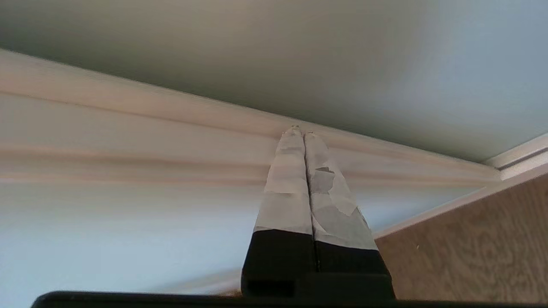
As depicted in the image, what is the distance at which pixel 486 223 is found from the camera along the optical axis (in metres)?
0.58

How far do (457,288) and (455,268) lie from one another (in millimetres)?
43

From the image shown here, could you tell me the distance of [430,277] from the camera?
0.64 metres

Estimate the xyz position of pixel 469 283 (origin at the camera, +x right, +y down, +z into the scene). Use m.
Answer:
(0.419, 0.279, 0.588)

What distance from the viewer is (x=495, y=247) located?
562 mm

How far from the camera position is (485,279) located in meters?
0.57

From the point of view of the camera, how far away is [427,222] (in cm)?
66.0

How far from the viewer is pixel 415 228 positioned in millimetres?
679

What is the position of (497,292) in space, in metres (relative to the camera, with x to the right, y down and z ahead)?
(0.450, 0.277, 0.549)

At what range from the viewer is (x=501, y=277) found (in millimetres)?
551

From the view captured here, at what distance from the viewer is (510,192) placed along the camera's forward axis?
21.84 inches

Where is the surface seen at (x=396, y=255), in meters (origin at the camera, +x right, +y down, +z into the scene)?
(0.311, 0.259, 0.704)

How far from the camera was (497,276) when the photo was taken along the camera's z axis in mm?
555
